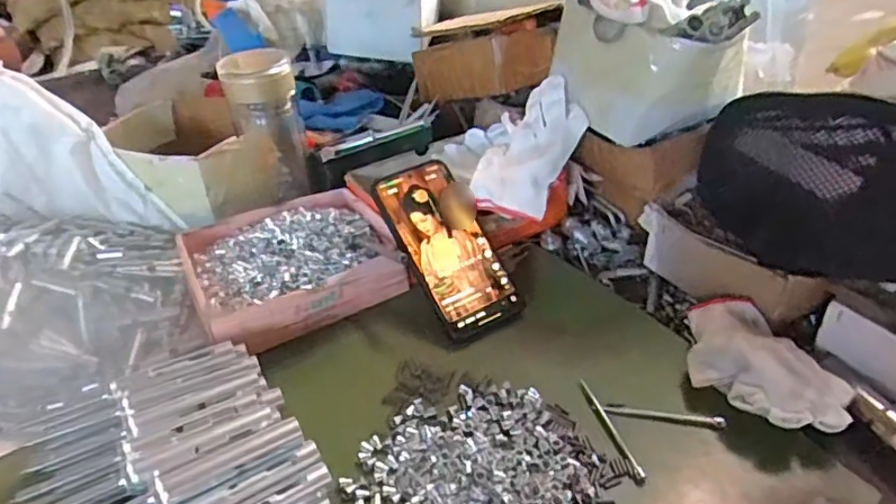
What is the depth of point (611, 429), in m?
0.437
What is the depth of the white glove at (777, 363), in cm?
45.1
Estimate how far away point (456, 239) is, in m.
0.538
